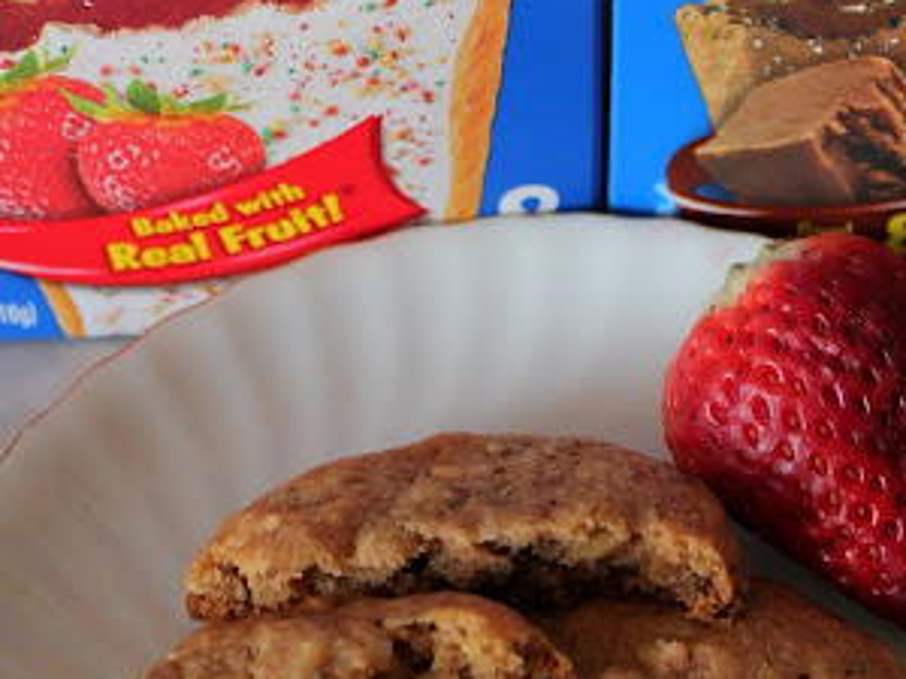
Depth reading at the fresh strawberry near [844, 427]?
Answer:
33.2 cm
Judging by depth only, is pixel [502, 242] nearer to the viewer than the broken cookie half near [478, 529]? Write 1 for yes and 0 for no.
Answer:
0
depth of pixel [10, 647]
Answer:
32.9 cm
